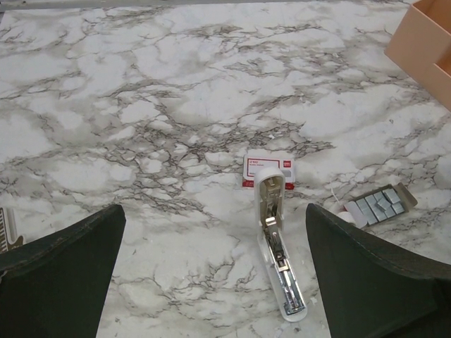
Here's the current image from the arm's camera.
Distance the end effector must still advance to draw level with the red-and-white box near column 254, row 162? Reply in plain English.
About 19.1 centimeters along the axis.
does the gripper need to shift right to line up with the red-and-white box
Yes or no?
Yes
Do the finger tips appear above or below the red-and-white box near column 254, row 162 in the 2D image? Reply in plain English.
In the 2D image, the finger tips are below the red-and-white box near column 254, row 162.
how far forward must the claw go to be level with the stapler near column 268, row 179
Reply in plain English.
Estimated 10.2 centimeters.
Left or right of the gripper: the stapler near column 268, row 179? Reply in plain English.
Right, I think.
